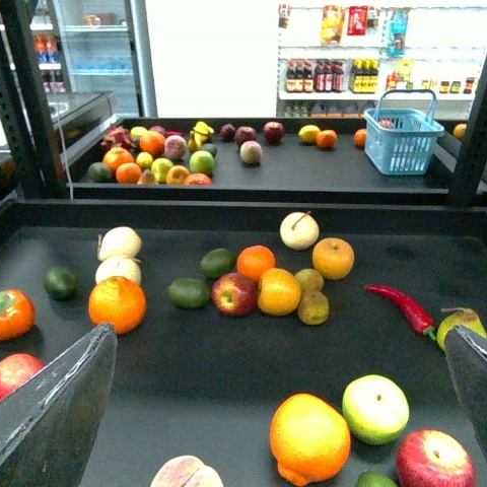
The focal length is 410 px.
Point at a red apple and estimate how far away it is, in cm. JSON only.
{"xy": [430, 459], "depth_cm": 44.4}
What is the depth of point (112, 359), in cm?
10.0
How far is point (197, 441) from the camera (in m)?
0.532
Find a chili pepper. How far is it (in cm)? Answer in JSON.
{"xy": [421, 322], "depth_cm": 69.5}
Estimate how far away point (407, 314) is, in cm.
72.7
